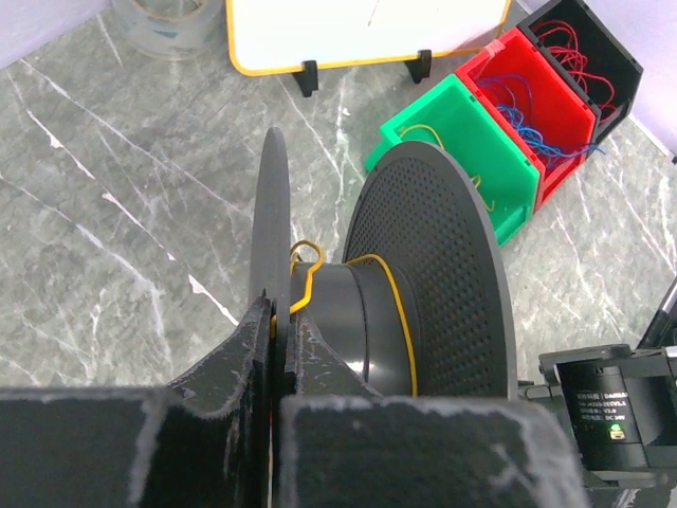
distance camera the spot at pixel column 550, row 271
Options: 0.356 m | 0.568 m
0.568 m

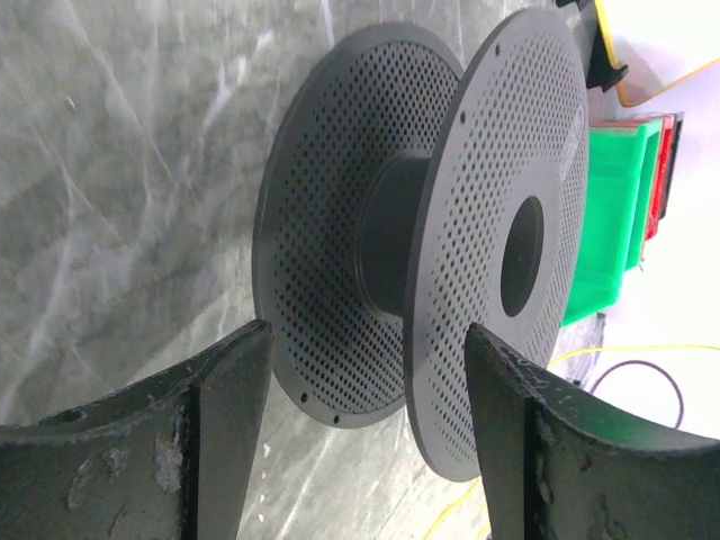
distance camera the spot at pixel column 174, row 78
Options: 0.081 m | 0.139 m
0.139 m

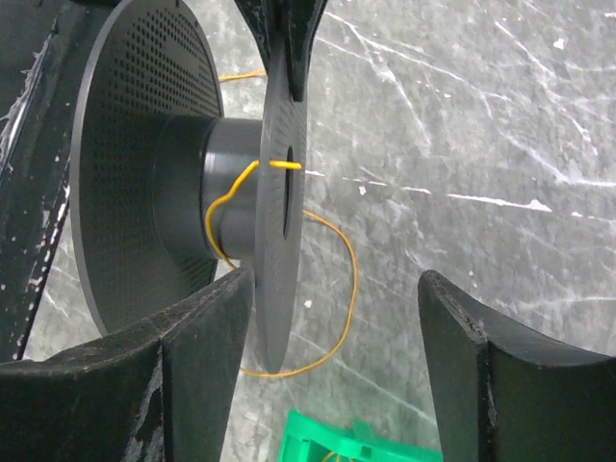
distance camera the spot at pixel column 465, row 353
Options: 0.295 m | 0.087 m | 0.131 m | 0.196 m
0.087 m

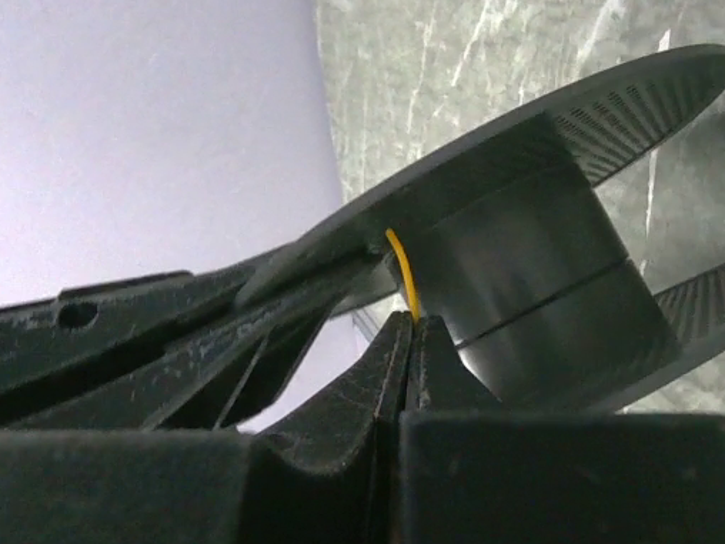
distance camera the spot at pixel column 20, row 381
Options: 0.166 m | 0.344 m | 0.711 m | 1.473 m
0.166 m

